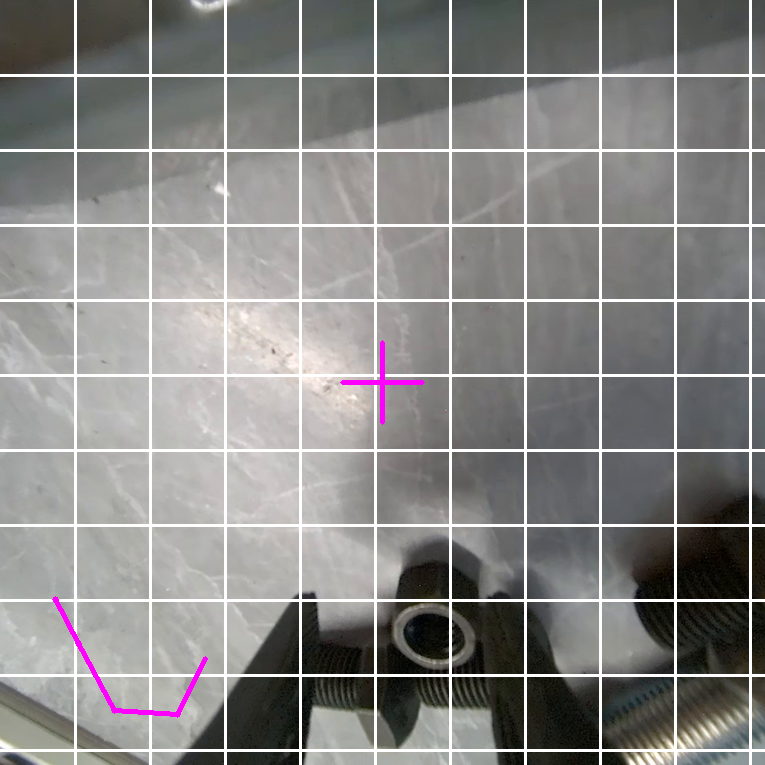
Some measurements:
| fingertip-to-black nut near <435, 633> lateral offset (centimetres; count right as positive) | 1.0 |
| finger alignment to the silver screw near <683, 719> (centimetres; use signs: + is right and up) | [6.6, -2.4] |
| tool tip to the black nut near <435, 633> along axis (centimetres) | 0.7 |
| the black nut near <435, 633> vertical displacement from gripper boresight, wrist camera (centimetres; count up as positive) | -1.5 |
